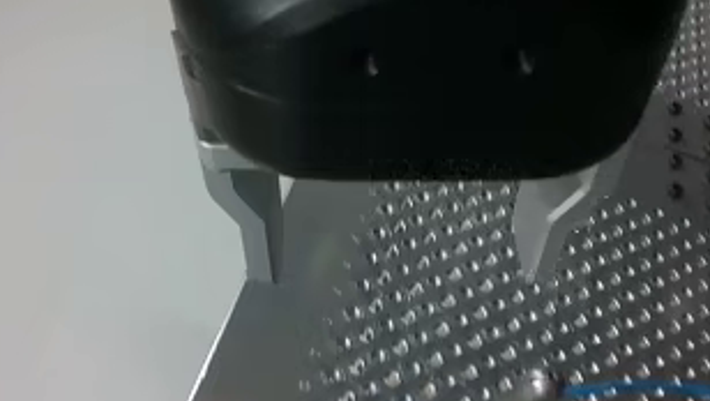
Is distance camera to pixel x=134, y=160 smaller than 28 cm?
no
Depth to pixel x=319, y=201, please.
About 42.7 cm.
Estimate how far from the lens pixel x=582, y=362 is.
The depth is 40.1 cm.
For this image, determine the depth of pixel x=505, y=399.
22.6 cm from the camera.
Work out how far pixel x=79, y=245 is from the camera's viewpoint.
Somewhere near 37.4 cm.
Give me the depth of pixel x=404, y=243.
It's roughly 42.4 cm from the lens.
